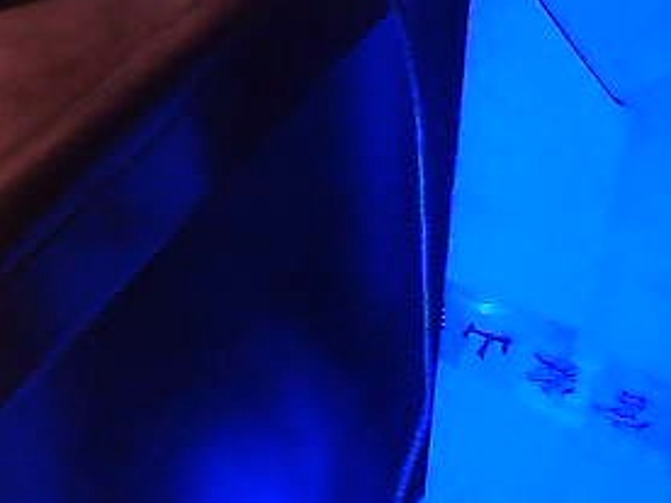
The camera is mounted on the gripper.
1. checking depth order, the surface at <37, 321> or the surface at <591, 154> nearer the camera?
the surface at <37, 321>
2. In this picture, how far from the camera is the surface at <312, 467>? Use mm.
about 803 mm
3. distance camera the surface at <596, 314>
Use mm.
about 411 mm
4. How far is the surface at <127, 25> from me, looking through this camera? Use mm.
about 356 mm
5. How much is the distance from the surface at <570, 139> to the surface at <596, 314>? Use mm.
about 73 mm
6. How distant is the surface at <519, 200> from the surface at <127, 25>? Use mm.
about 152 mm
